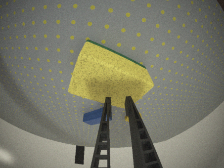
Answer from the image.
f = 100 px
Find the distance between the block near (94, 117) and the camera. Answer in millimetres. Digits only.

190

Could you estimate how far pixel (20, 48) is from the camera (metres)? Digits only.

0.088

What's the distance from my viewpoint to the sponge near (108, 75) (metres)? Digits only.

0.087

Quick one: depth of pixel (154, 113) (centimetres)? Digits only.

23.9

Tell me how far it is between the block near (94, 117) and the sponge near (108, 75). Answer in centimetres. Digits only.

13.3

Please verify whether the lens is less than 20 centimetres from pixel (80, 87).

yes

